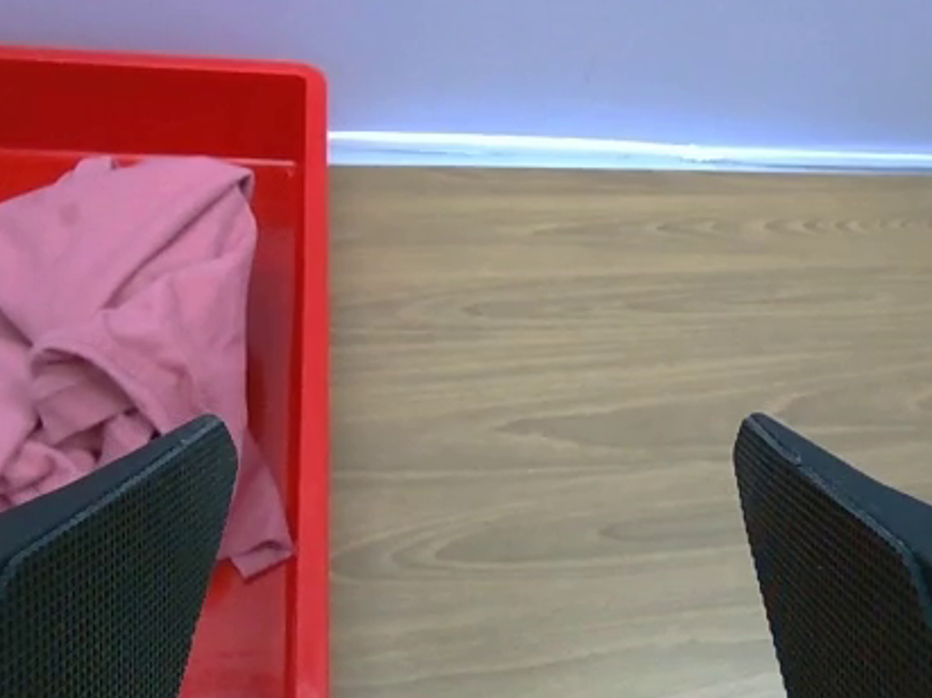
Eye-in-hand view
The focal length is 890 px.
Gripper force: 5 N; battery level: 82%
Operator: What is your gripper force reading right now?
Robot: 5 N
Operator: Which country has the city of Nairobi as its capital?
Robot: Nairobi is the capital of Kenya.
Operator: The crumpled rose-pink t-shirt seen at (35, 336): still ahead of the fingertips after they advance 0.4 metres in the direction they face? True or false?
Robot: False.
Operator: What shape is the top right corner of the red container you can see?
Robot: Slightly rounded
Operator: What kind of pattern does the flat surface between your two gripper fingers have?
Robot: It has a wood-grain pattern with wavy streaks.
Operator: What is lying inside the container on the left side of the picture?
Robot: A crumpled pink cloth or garment
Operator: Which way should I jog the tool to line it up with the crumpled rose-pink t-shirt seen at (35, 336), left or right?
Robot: left
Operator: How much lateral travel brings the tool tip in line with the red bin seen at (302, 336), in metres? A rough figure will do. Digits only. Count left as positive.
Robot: +0.10
